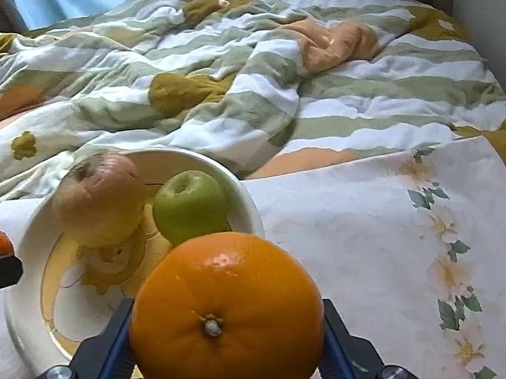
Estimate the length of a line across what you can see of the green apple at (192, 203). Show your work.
True size ≈ 5.0 cm
Endpoints: (153, 215), (225, 195)
Apparent size = √((225 − 153)² + (215 − 195)²) = 75 px
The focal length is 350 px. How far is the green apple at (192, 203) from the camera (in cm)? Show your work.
Depth = focal length × true size / apparent size = 350 × 5.0 / 75 = 23.3 cm
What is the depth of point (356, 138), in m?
0.502
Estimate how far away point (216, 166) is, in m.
0.254
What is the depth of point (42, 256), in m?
0.262
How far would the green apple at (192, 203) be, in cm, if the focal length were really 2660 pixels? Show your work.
Depth = focal length × true size / apparent size = 2660 × 5.0 / 75 = 177.3 cm
